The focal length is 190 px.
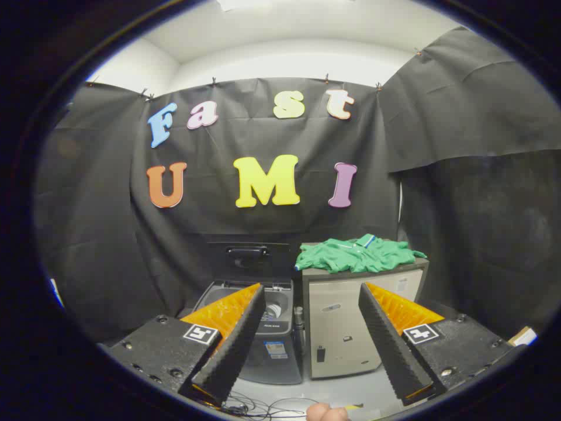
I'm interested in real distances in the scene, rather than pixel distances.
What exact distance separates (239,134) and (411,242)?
1261 mm

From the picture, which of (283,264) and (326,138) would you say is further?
(326,138)

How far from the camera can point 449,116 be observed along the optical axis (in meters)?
0.441

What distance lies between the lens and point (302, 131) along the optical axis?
39.81 inches

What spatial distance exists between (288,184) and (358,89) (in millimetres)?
947

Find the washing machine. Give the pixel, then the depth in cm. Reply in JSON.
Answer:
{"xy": [273, 327], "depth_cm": 51.1}

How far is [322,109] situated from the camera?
1.001 m

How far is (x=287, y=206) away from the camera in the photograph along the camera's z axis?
1.047 meters

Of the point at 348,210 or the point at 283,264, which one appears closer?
the point at 283,264

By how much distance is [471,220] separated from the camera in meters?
0.480

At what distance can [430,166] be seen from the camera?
70.6cm

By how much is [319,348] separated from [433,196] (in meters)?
0.963

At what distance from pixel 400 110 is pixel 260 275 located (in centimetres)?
125.7

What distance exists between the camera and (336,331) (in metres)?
0.485

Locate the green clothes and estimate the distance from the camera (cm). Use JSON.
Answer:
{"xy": [359, 254], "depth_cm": 51.2}

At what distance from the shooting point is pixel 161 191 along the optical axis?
40.34 inches

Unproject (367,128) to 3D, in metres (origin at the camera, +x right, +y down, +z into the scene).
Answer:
(0.534, -0.616, 1.006)

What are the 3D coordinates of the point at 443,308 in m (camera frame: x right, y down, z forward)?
(0.829, 0.617, 0.570)

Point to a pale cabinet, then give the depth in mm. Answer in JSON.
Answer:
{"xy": [345, 327], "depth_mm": 481}
